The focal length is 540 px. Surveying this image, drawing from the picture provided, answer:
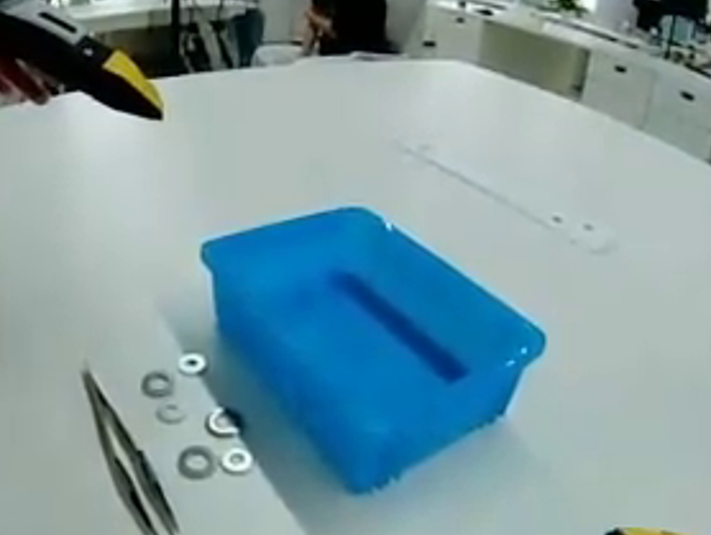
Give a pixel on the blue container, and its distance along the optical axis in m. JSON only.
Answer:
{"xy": [372, 341], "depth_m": 0.328}

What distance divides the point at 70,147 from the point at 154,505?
50.7cm

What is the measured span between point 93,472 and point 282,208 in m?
0.298

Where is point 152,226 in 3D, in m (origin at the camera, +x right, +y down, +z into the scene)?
(-0.168, -0.035, 0.426)

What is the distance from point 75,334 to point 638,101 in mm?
2701

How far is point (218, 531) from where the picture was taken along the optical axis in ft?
0.686

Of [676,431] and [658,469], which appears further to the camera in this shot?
[676,431]

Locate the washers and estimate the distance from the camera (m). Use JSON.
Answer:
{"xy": [221, 423], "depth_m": 0.262}

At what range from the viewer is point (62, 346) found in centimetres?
29.2

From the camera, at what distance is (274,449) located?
253mm

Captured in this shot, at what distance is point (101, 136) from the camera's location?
608 millimetres

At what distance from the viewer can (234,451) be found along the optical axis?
24.8 centimetres

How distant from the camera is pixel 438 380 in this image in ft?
0.999

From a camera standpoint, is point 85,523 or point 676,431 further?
point 676,431

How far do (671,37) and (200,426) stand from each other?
4.856 m

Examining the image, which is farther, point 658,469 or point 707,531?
point 658,469

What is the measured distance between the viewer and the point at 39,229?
0.407m

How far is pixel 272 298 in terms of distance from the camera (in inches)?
13.84

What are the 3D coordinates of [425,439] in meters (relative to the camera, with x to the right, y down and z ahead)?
(0.033, 0.078, 0.237)
